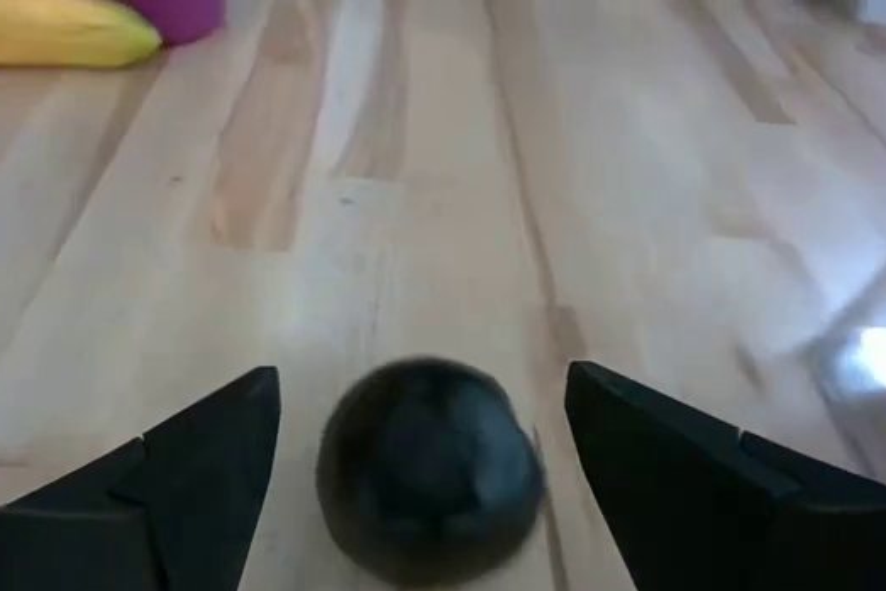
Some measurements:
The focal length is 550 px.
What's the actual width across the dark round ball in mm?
~50 millimetres
